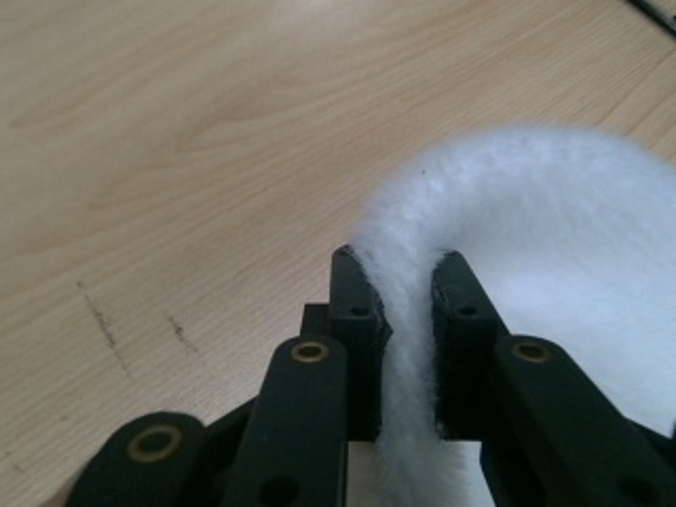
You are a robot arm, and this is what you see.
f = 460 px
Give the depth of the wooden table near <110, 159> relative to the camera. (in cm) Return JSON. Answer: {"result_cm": 18.8}
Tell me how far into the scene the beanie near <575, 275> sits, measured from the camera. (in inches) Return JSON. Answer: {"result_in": 6.3}
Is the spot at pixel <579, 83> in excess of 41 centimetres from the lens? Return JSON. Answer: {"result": false}
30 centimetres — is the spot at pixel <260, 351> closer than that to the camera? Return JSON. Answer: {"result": true}
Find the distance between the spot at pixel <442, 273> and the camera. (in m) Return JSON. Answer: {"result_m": 0.095}
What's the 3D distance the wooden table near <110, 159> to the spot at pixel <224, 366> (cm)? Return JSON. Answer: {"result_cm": 9.9}
